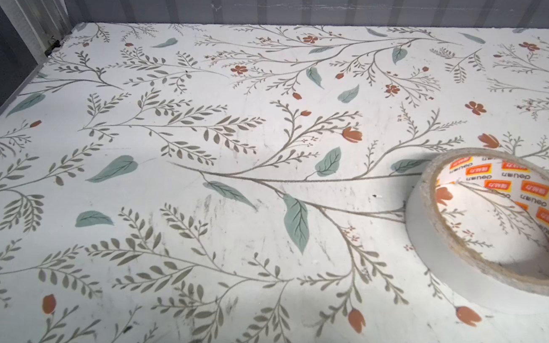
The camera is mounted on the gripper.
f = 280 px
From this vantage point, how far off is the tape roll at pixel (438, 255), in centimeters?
14.2 centimeters
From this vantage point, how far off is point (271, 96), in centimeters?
25.7 centimeters
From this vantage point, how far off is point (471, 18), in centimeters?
38.3 centimeters
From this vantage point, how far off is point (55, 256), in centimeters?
15.8 centimeters
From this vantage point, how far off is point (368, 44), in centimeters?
31.9 centimeters
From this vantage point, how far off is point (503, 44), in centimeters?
32.1 centimeters
